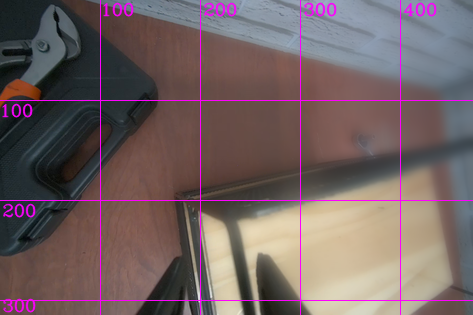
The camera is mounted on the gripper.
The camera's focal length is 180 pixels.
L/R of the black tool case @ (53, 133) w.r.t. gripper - left
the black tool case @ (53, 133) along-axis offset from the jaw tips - 11.8 cm
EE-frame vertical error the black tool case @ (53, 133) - 2.3 cm up
